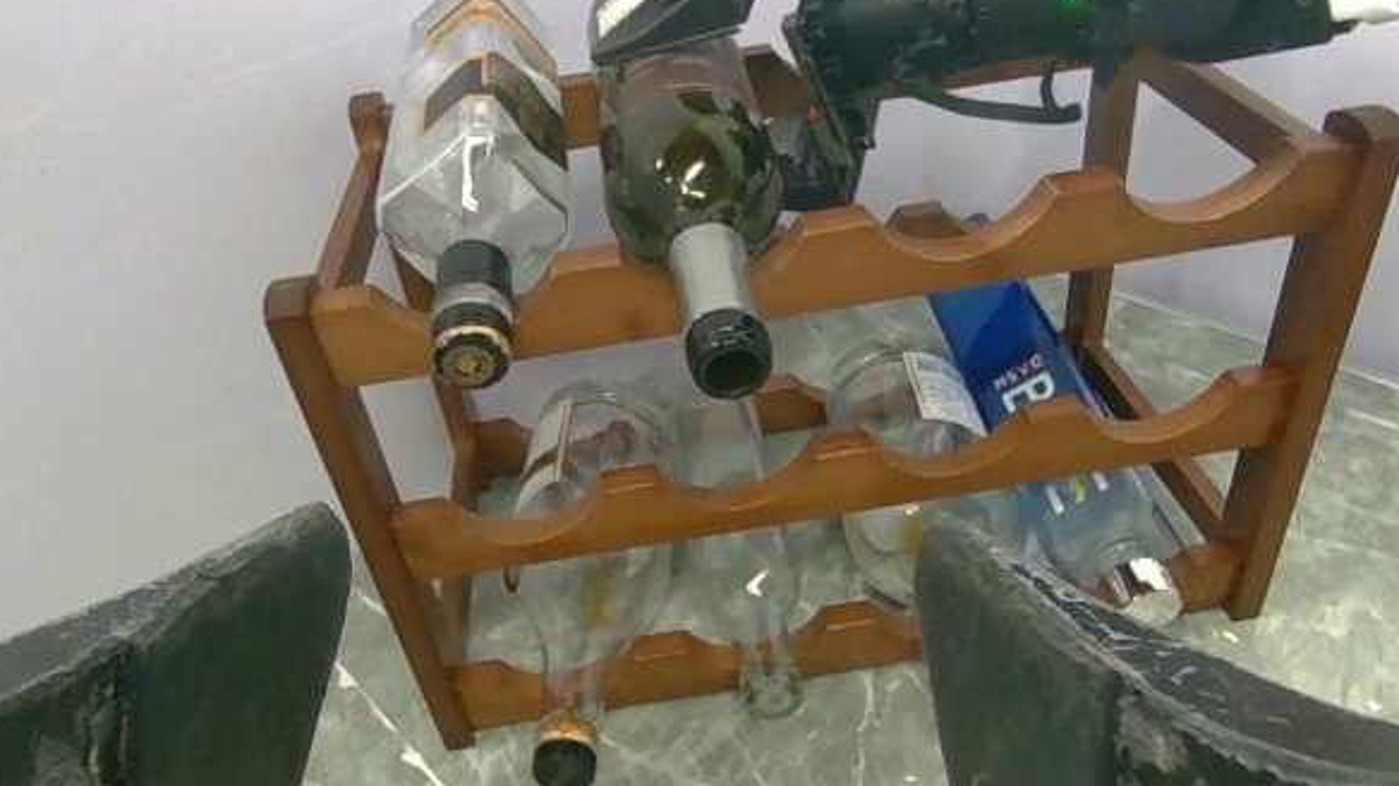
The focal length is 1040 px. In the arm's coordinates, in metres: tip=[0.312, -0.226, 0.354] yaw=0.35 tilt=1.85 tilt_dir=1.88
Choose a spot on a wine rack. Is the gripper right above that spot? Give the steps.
Wine rack: pixel (858, 480)
Where the gripper would land: below the picture
Gap right in the picture ~ 0.062 m
Gap up in the picture ~ 0.249 m
Picture right, in the arm's axes = (cos(yaw), sin(yaw)) = (cos(0.35), sin(0.35)) = (0.939, 0.343)
Picture up, in the arm's axes = (-sin(yaw), cos(yaw)) = (-0.343, 0.939)
Move = gap right * picture right + gap up * picture up = 0.062 * (0.939, 0.343) + 0.249 * (-0.343, 0.939) = (-0.027, 0.255) m
Target = tip + move = (0.312, -0.226) + (-0.027, 0.255) = (0.285, 0.029) m
Length of the move = sqrt((-0.027)**2 + 0.255**2) = 0.256 m
Lined up (within 0.02 m)? 0.256 >= 0.02, so no
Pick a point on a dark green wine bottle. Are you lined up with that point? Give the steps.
Dark green wine bottle: pixel (693, 166)
Where the gripper would land: below the picture
Gap right in the picture ~ 0.006 m
Gap up in the picture ~ 0.273 m
Picture right, in the arm's axes = (cos(yaw), sin(yaw)) = (cos(0.35), sin(0.35)) = (0.939, 0.343)
Picture up, in the arm's axes = (-sin(yaw), cos(yaw)) = (-0.343, 0.939)
Move = gap right * picture right + gap up * picture up = 0.006 * (0.939, 0.343) + 0.273 * (-0.343, 0.939) = (-0.088, 0.258) m
Target = tip + move = (0.312, -0.226) + (-0.088, 0.258) = (0.224, 0.032) m
Length of the move = sqrt((-0.088)**2 + 0.258**2) = 0.273 m
Lined up (within 0.02 m)? 0.273 >= 0.02, so no
